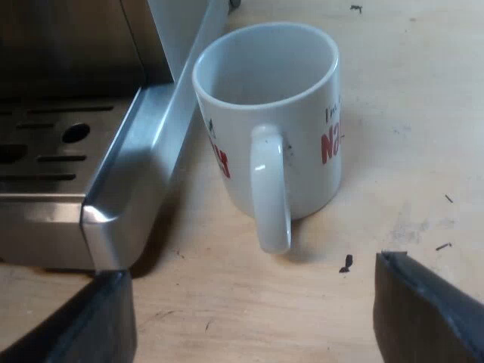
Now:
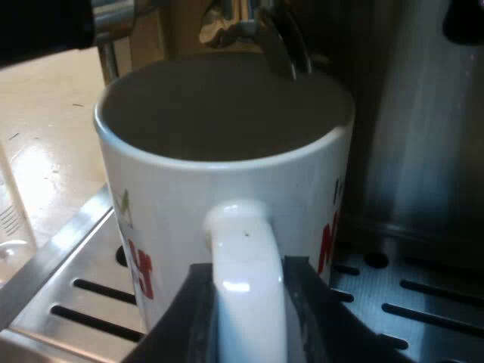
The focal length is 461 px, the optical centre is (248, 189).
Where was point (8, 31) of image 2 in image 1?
out of view
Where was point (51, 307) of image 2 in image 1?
out of view
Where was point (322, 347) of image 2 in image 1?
on the gripper
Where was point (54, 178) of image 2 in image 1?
out of view
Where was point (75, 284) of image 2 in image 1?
out of view
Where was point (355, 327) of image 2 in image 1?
on the gripper
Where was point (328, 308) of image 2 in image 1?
on the gripper
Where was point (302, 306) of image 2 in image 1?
on the gripper
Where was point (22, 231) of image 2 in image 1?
out of view
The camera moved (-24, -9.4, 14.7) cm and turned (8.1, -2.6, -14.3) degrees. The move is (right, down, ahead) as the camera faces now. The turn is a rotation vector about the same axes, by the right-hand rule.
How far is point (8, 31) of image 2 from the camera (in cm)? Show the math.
Match in image 1: out of view, so can't triangulate
Estimated depth: about 9.6 cm
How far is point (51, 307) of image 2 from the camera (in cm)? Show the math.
Match in image 1: out of view, so can't triangulate
Estimated depth: about 20.0 cm
